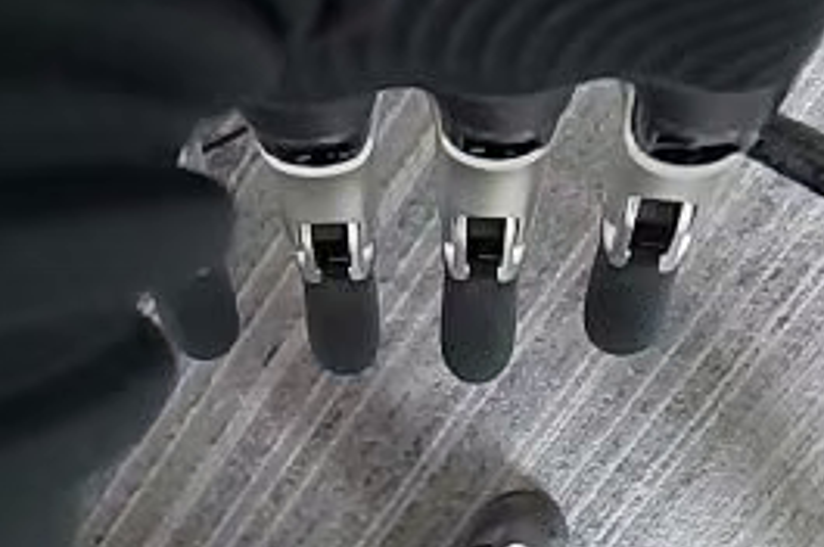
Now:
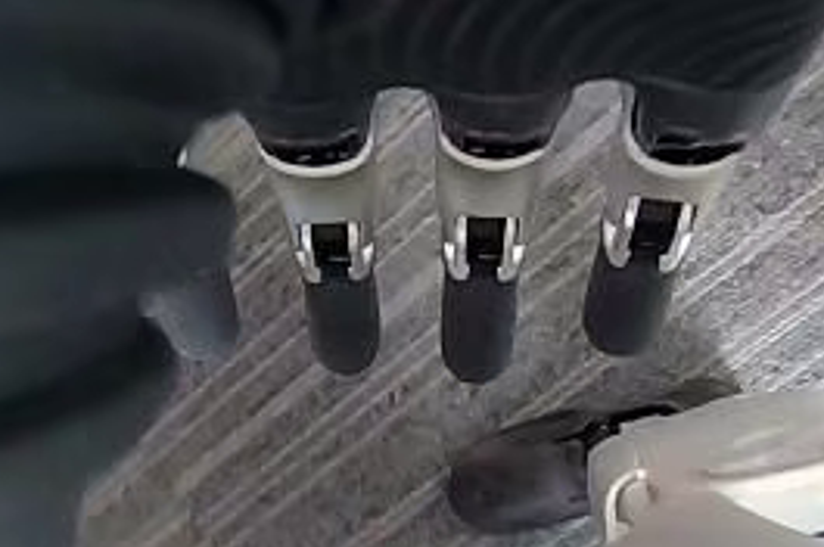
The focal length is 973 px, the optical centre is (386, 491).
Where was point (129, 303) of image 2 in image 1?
on the gripper
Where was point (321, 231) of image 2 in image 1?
on the gripper
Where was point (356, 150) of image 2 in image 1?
on the gripper
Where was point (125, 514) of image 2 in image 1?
out of view
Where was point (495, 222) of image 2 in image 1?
on the gripper
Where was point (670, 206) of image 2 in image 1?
on the gripper
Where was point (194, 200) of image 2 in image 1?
on the gripper
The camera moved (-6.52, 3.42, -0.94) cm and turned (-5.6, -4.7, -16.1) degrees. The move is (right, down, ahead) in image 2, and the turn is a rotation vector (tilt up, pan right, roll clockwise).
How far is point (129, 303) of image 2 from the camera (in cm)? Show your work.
Match in image 1: it moves with the camera, so can't triangulate
Depth by eye ≈ 6.2 cm
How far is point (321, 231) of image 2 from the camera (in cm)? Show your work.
Match in image 1: it moves with the camera, so can't triangulate
Depth by eye ≈ 18.5 cm
